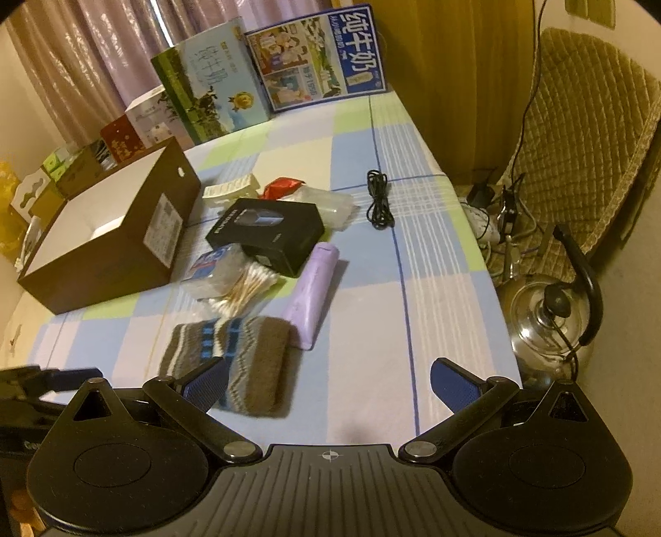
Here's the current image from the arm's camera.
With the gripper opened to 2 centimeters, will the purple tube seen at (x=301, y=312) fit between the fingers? no
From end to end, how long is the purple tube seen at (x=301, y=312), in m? 0.111 meters
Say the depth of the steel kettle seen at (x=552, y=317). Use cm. 36.2 centimeters
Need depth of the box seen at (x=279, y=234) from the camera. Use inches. 13.2 inches
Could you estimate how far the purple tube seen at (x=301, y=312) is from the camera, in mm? 299 millimeters
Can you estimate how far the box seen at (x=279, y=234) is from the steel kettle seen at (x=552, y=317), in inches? 15.6 inches
